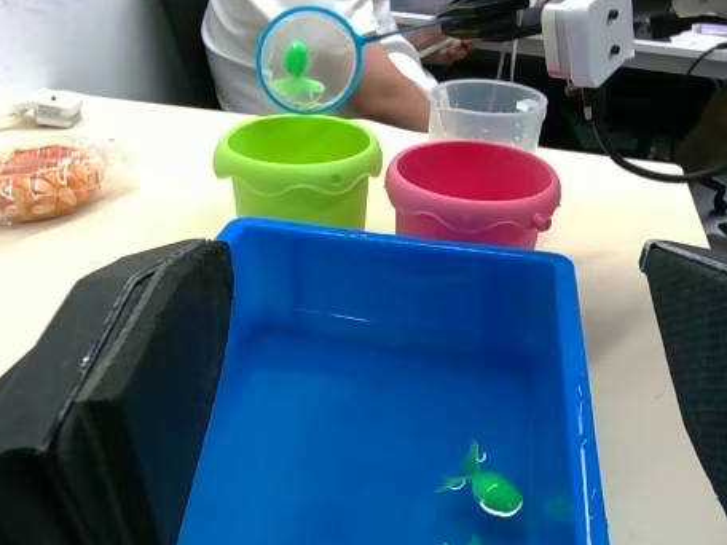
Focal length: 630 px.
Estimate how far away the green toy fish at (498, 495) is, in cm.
27.3
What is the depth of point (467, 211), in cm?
33.7
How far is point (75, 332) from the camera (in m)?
0.064
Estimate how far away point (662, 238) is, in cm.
43.5
